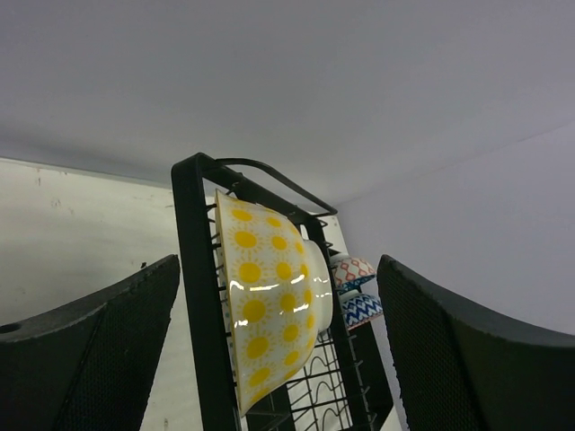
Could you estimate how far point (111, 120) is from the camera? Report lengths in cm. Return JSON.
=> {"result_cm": 24.7}
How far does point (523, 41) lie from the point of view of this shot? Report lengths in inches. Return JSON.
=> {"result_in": 12.3}
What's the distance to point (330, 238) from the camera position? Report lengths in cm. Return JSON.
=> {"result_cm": 89.2}
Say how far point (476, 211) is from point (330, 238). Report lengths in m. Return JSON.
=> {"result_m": 0.409}
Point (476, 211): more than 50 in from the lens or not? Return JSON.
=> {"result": false}
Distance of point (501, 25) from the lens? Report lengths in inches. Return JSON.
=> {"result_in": 10.7}
